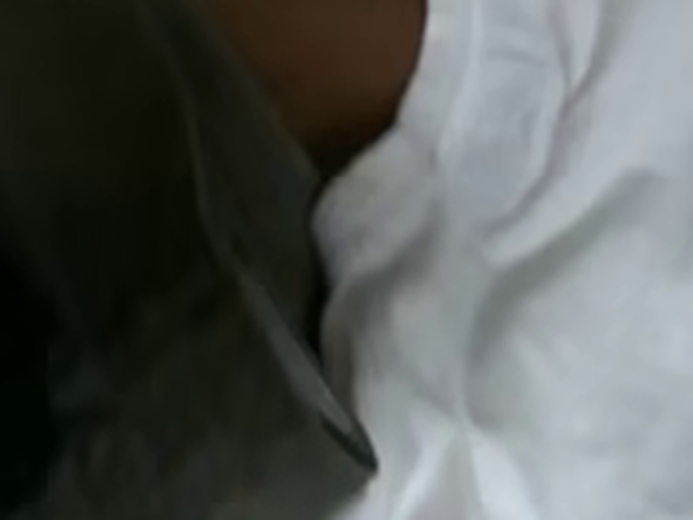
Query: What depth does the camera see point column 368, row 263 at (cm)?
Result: About 33.0 cm.
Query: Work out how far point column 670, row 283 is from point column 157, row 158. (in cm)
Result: Straight line: 17.3 cm.
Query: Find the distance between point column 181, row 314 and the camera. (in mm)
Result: Estimated at 272 mm.
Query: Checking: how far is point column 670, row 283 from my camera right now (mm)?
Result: The camera is 360 mm from point column 670, row 283.
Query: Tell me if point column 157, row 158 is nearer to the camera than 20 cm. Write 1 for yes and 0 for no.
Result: 0
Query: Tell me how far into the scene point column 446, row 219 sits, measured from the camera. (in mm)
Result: Close to 354 mm.
